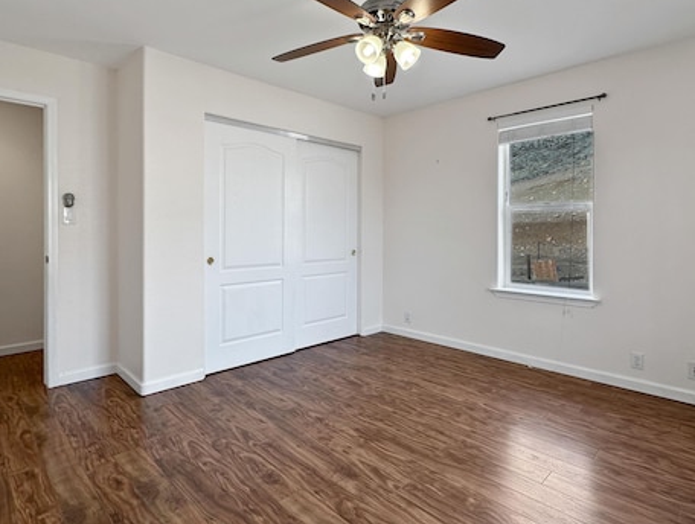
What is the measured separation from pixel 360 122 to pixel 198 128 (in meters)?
1.93

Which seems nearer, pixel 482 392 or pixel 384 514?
pixel 384 514

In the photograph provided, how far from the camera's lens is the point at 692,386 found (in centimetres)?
291

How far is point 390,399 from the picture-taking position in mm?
2965

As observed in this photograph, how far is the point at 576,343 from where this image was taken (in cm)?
341

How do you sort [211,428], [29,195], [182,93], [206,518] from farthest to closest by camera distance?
[29,195], [182,93], [211,428], [206,518]

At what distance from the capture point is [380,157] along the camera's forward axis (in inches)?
185

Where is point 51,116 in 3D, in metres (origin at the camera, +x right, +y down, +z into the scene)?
(-2.23, -1.10, 2.93)

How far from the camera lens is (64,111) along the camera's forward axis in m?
3.01

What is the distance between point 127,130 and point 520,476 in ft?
11.4

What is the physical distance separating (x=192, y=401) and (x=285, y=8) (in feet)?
8.68

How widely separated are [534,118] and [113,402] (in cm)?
398

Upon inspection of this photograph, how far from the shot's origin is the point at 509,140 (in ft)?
12.0

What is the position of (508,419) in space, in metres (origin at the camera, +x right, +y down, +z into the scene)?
(1.02, 0.99, 2.68)

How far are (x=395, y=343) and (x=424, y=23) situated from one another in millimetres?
3046

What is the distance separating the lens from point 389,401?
2.94m

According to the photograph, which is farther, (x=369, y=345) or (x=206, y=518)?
(x=369, y=345)

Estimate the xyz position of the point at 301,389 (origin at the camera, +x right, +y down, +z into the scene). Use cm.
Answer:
(-36, 95, 315)

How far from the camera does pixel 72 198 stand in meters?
3.05

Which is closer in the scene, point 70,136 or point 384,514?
point 384,514

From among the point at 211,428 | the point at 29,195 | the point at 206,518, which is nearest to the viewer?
the point at 206,518

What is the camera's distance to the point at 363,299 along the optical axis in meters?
4.69

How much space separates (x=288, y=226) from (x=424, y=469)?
2.47 metres
